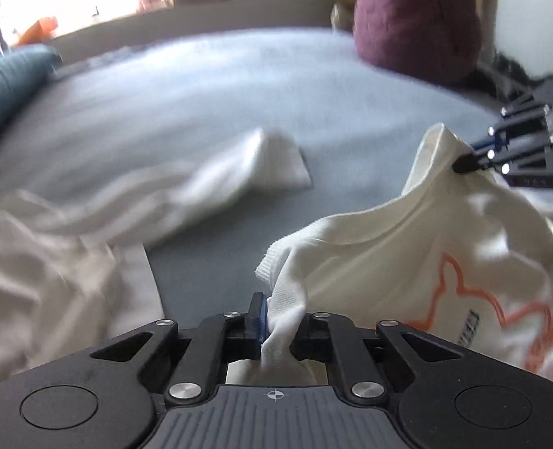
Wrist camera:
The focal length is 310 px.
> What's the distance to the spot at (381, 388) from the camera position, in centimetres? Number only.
6.0
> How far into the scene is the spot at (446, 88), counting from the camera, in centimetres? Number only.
74.4
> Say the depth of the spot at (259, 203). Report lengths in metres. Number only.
0.362
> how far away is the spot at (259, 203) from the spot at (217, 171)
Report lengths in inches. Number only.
2.7
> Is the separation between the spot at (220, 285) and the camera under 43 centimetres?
yes
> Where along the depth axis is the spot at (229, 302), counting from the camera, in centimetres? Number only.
26.4
